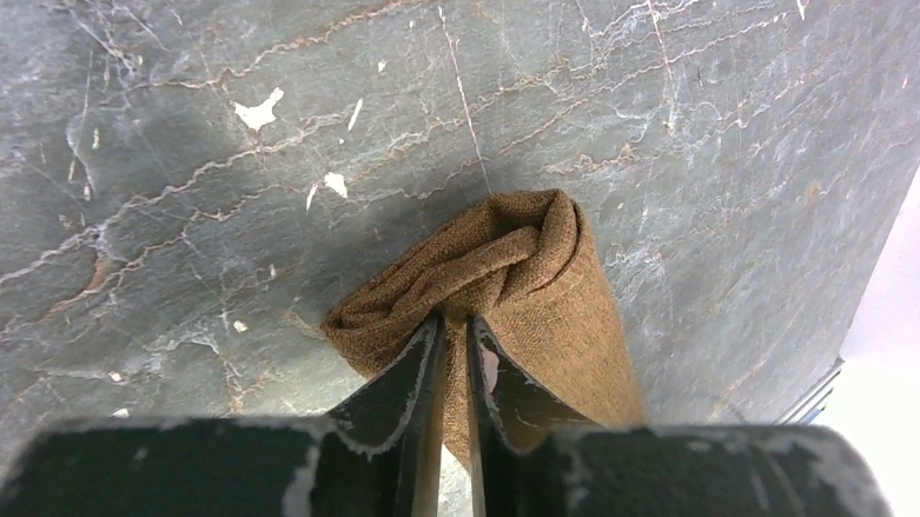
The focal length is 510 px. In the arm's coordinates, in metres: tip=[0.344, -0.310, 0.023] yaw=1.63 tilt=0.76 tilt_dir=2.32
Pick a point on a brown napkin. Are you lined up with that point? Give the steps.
Brown napkin: pixel (504, 266)
Going straight down, the gripper lands at: (425, 306)
Gap right in the picture ≈ 0.014 m
Gap up in the picture ≈ 0.017 m
Picture right, in the arm's axes = (cos(yaw), sin(yaw)) = (cos(1.63), sin(1.63)) = (-0.059, 0.998)
Picture up, in the arm's axes = (-sin(yaw), cos(yaw)) = (-0.998, -0.059)
Move = gap right × picture right + gap up × picture up = 0.014 × (-0.059, 0.998) + 0.017 × (-0.998, -0.059) = (-0.018, 0.013) m
Goal = tip + move = (0.344, -0.310) + (-0.018, 0.013) = (0.326, -0.297) m
Length of the move = √((-0.018)² + 0.013²) = 0.022 m
Lined up (within 0.02 m)? 0.022 ≥ 0.02, so no
